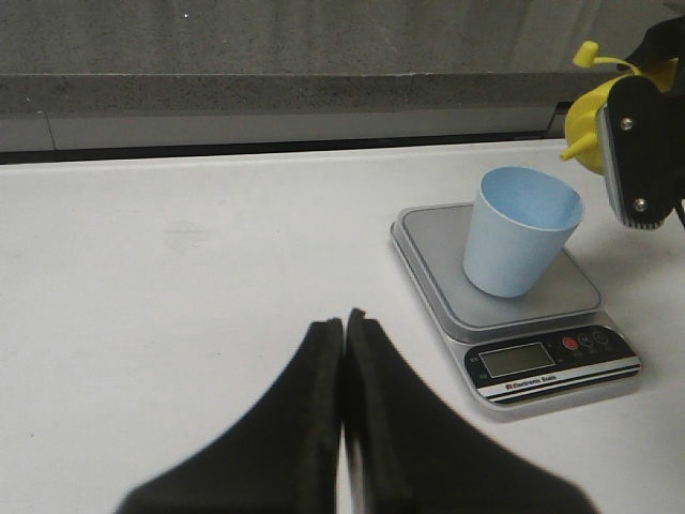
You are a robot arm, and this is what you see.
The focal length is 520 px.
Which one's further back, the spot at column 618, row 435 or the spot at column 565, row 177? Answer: the spot at column 565, row 177
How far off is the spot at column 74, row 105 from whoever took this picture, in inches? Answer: 20.0 in
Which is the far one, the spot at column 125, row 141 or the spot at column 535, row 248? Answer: the spot at column 125, row 141
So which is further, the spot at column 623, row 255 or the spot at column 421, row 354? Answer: the spot at column 623, row 255
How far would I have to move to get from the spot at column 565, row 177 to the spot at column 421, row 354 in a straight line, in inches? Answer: 13.6 in
